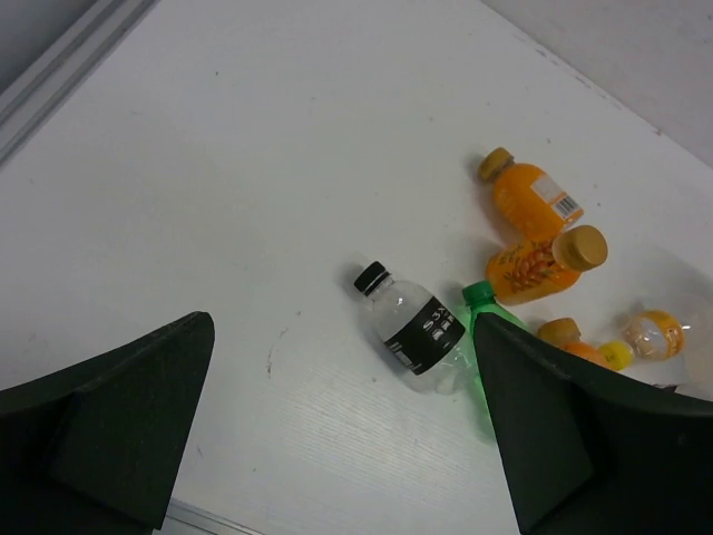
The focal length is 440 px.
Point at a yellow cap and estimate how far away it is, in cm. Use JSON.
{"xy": [498, 158], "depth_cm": 47.7}
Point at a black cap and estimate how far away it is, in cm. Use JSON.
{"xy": [374, 273], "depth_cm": 38.9}
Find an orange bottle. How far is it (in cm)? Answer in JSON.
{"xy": [560, 333], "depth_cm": 44.8}
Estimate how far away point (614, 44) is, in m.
0.586
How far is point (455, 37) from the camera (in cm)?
55.8
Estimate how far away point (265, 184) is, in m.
0.415
